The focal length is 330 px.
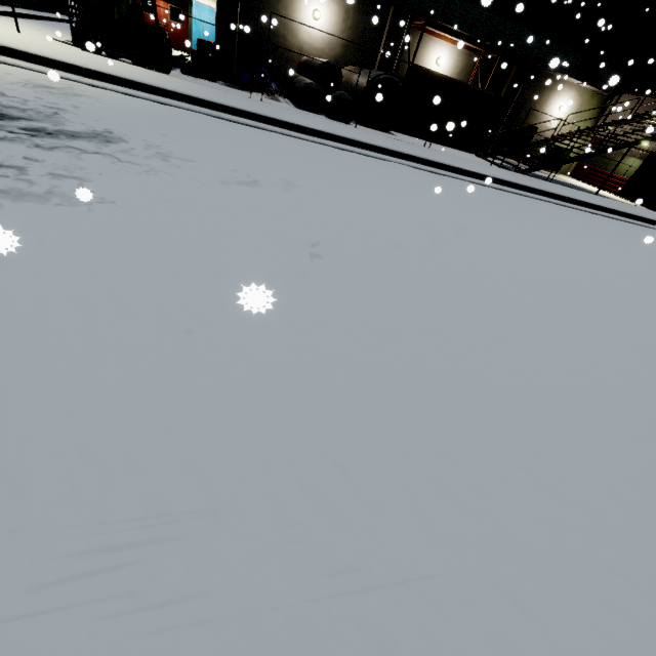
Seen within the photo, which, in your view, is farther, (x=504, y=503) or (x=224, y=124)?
(x=224, y=124)

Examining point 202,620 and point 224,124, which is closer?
point 202,620

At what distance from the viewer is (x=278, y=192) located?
4656 millimetres

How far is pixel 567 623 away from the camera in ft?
4.38

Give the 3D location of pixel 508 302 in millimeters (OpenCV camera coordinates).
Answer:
(2040, -283, 3699)

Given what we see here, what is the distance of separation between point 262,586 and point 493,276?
13.7 ft

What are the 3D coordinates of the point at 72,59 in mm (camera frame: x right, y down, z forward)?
(-5571, -5838, 7145)

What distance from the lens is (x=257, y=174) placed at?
5.03 m

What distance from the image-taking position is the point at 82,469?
132cm

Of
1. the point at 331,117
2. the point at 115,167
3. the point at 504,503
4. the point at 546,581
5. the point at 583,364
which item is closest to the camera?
the point at 546,581

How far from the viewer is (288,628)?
43.6 inches

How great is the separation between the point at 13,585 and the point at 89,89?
8873 millimetres

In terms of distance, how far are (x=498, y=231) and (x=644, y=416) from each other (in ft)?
14.5

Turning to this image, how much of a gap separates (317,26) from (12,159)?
59.8 ft

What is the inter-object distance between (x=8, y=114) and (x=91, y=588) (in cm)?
598

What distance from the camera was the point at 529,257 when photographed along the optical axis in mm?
5305

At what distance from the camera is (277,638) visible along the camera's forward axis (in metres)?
1.08

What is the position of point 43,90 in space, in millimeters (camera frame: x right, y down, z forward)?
(-4949, -4129, 5707)

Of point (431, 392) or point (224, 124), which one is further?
point (224, 124)

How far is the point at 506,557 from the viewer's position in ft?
4.89

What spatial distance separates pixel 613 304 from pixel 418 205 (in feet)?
11.2

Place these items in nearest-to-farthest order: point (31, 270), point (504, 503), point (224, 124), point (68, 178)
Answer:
1. point (504, 503)
2. point (31, 270)
3. point (68, 178)
4. point (224, 124)

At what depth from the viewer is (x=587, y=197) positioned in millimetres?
13359
